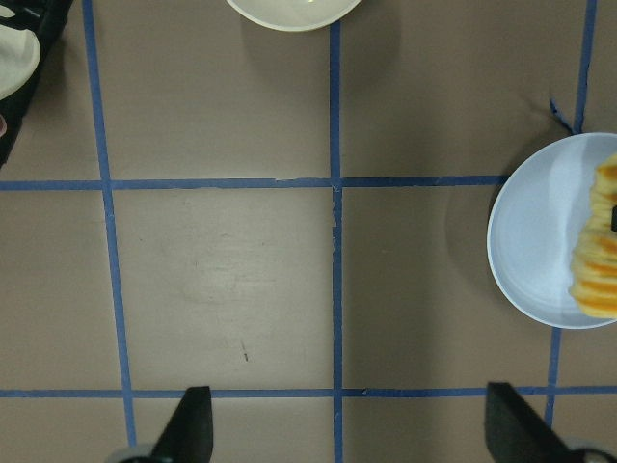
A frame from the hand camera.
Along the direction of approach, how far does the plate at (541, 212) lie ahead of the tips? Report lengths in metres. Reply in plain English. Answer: In the pointing direction, the distance still to close between the jaws and the plate at (541, 212) is 0.311 metres.
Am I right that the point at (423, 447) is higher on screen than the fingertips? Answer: No.
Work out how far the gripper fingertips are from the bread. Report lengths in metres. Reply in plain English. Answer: The Euclidean distance from the gripper fingertips to the bread is 0.365 metres.
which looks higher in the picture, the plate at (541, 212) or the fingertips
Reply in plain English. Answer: The plate at (541, 212) is higher in the picture.
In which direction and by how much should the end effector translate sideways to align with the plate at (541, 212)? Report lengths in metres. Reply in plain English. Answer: The left/right displacement of the plate at (541, 212) relative to the tool tip is 0.223 metres to the right.
